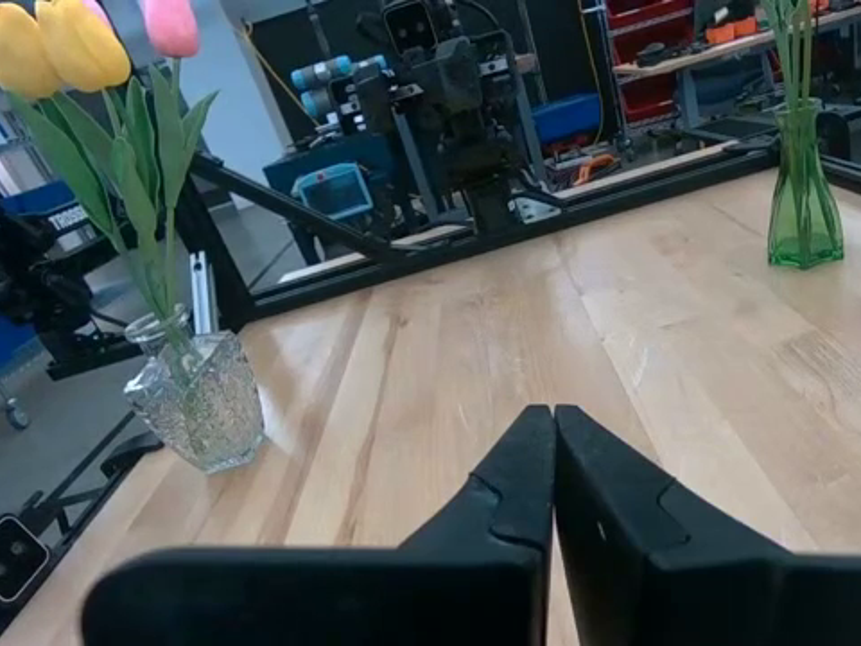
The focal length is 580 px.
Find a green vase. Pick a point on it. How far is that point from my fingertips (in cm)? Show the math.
Where the fingertips would meet: pixel (558, 425), depth: about 10.9 cm
Green vase: pixel (808, 243), depth: about 46.8 cm
Forward = object depth - fingertip depth = 46.8 - 10.9 = 35.9 cm
Right of the fingertips: about 23.8 cm
Down from the fingertips: about -8.6 cm
Straight-line distance = sqrt(forward^2 + right^2 + down^2) = sqrt(35.9^2 + 23.8^2 + (-8.6)^2) = 43.9 cm
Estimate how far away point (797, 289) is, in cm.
44.9
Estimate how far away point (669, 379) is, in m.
0.395
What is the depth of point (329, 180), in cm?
280.0
